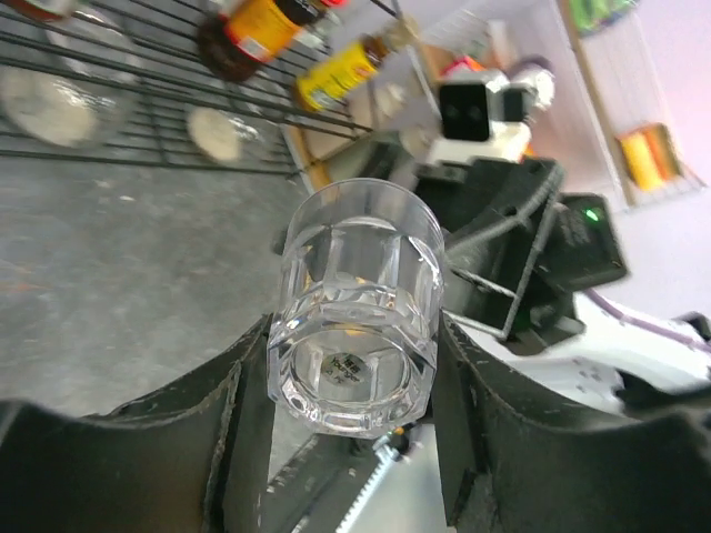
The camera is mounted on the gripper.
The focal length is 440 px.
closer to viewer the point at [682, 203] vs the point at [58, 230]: the point at [58, 230]
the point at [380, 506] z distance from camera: 0.623 metres
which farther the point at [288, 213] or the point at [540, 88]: the point at [288, 213]
